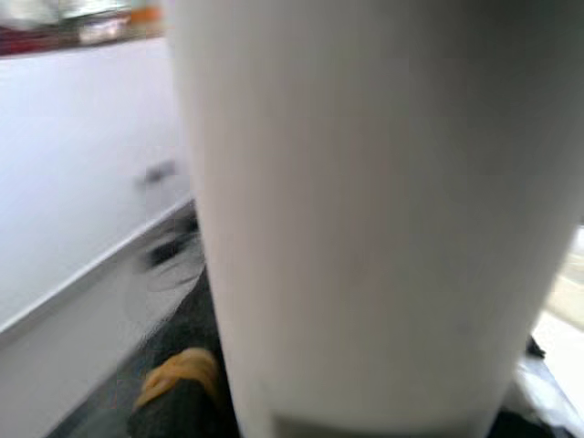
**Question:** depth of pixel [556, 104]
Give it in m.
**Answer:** About 0.038 m.

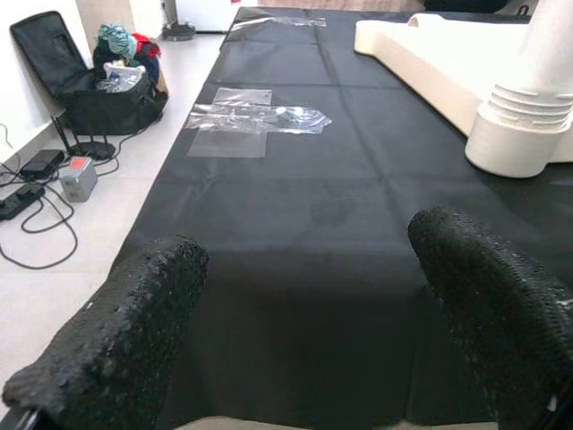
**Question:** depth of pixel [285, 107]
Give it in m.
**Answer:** About 0.400 m.

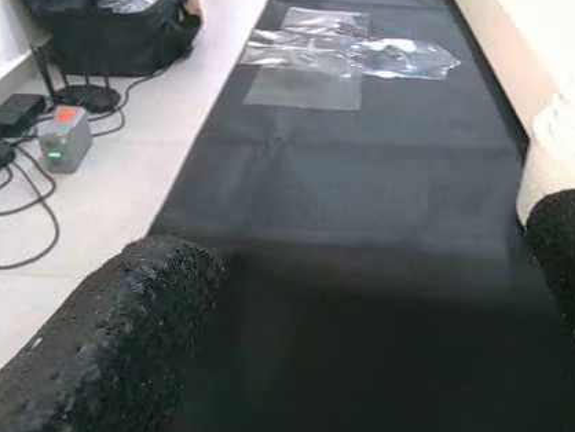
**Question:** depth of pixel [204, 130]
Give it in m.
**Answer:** About 0.298 m.

